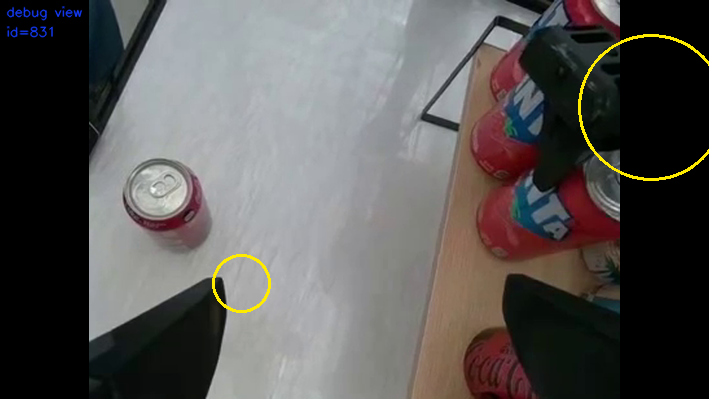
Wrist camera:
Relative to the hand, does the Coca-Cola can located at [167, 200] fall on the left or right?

left

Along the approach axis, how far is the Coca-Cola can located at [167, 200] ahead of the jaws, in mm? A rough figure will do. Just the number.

248

